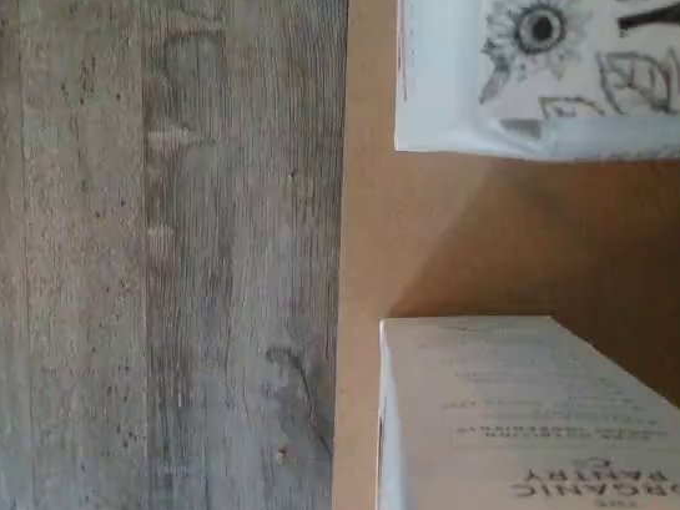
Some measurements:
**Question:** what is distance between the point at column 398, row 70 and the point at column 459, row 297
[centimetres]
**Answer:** 9.0cm.

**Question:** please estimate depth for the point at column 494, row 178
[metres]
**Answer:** 0.283m.

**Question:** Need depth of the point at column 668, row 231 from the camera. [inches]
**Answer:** 11.1in.

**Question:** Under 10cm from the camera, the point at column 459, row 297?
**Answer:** No.

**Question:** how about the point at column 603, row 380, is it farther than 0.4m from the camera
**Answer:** No.

